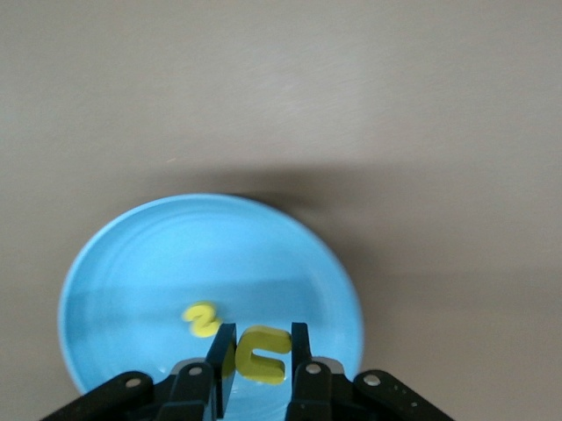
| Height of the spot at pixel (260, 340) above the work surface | 9.2 cm |
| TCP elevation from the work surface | 7.5 cm |
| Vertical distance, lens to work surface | 22.1 cm |
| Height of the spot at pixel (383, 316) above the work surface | 0.0 cm |
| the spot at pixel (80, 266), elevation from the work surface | 2.3 cm |
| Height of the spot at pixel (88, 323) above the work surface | 1.6 cm |
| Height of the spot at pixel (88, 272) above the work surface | 1.8 cm |
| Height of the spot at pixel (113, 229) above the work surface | 2.1 cm |
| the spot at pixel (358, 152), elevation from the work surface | 0.0 cm |
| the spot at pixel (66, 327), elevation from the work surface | 2.4 cm |
